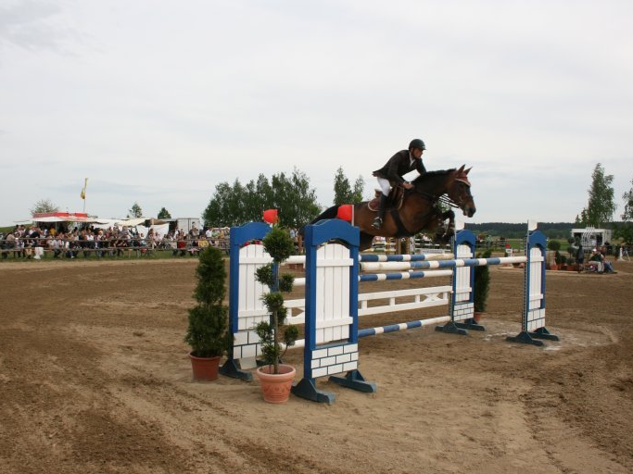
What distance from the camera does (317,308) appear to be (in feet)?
12.9

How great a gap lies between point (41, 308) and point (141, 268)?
8.43 metres

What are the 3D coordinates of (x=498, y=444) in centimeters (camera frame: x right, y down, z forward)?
(111, 127, 298)

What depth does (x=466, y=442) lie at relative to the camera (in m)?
3.00

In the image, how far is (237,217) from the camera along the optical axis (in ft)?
194

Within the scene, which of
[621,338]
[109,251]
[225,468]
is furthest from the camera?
[109,251]

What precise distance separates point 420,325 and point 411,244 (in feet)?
62.4

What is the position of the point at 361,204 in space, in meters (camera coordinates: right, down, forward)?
(0.59, -0.43, 6.31)

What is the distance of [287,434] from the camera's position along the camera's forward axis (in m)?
3.05

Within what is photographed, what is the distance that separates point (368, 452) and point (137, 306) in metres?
6.47

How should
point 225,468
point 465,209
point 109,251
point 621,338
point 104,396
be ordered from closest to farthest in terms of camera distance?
point 225,468 → point 104,396 → point 465,209 → point 621,338 → point 109,251

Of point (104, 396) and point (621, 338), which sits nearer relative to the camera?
point (104, 396)

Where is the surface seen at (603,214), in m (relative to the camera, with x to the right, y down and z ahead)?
(29.85, -2.35, 50.87)

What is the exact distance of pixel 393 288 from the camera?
1307 centimetres

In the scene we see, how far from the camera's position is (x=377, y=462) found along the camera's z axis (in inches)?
105

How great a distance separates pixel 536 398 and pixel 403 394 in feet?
3.46

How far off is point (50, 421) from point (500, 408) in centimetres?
313

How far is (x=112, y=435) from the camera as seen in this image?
289 cm

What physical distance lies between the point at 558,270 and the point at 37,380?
63.5ft

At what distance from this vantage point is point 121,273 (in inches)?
547

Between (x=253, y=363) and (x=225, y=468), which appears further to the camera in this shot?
(x=253, y=363)

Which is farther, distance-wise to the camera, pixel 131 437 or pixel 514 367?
pixel 514 367

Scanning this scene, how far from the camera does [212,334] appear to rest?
419cm
